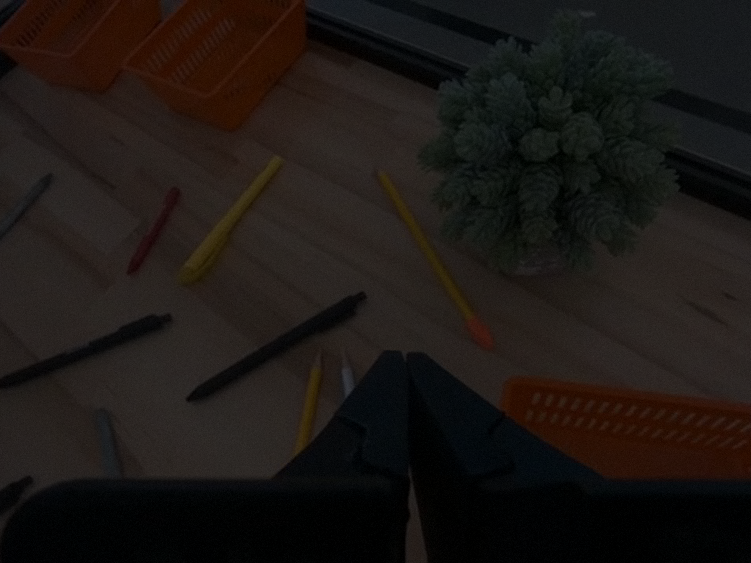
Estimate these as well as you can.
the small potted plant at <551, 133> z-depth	25.1 cm
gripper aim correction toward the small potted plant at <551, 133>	8.4 cm to the right, 3.8 cm up
